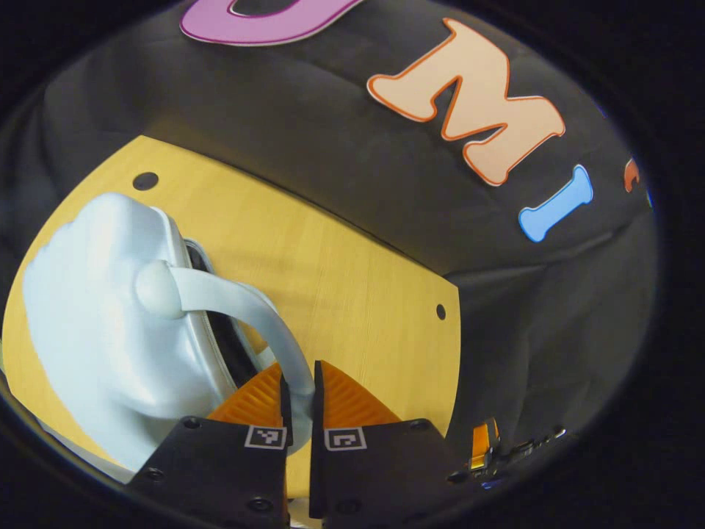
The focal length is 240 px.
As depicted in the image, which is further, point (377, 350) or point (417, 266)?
point (417, 266)

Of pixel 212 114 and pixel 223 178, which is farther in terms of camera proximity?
pixel 223 178

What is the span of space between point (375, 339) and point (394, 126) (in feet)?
1.524

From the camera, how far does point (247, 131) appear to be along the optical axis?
34.5cm

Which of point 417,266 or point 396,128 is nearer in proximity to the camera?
point 396,128

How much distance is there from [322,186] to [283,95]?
23.5cm

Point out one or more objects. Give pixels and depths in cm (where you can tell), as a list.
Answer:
- pale white suitcase (95, 331)
- wooden table (352, 272): 53.4 cm

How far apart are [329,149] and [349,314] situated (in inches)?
14.51

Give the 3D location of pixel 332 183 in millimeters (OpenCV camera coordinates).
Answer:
(-37, -192, 462)

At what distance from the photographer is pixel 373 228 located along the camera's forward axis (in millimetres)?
578

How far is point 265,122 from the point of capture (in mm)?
324

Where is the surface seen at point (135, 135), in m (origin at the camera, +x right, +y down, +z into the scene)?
(-0.505, -0.379, 0.299)

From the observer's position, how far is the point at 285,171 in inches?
17.38

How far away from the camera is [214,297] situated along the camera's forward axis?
0.324 ft

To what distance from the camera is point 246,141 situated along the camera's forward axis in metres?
0.366

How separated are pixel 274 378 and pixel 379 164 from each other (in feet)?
1.367

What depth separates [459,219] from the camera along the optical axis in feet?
1.618

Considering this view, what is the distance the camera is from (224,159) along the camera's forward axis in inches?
16.30
